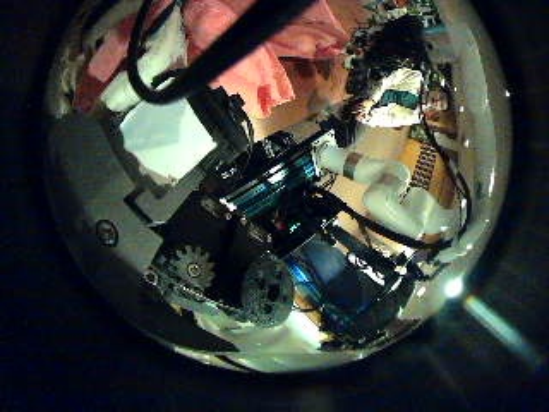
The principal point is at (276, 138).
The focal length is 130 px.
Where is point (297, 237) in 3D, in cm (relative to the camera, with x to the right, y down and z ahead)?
(6.9, 31.9, 35.2)

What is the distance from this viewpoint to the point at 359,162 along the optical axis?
35.2cm

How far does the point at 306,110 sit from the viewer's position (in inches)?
14.08

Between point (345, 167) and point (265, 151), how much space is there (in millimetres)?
516

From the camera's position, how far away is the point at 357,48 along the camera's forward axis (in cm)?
25.0

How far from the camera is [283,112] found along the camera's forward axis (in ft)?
1.067

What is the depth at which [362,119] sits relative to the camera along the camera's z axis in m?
0.888

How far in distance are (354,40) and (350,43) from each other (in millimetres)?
16

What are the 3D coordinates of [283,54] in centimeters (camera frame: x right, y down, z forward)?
(1.8, -20.6, 28.0)

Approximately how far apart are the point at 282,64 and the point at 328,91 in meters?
0.180

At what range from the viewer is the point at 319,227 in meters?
0.305

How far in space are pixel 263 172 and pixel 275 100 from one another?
228mm

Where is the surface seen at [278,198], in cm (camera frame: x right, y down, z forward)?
(0.9, 21.6, 44.9)

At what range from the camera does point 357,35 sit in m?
0.220

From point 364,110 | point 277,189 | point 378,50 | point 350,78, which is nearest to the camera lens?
point 378,50

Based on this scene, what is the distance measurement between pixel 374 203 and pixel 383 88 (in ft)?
3.159

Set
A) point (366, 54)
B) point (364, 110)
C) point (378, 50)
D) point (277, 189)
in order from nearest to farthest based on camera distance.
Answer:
point (378, 50), point (366, 54), point (277, 189), point (364, 110)

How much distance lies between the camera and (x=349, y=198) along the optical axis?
2.276 m

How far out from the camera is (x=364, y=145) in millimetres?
2061

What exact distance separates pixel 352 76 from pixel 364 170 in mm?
273

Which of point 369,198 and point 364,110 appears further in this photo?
point 364,110

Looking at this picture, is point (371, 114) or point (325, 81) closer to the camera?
point (325, 81)

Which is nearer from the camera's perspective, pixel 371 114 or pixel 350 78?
pixel 350 78
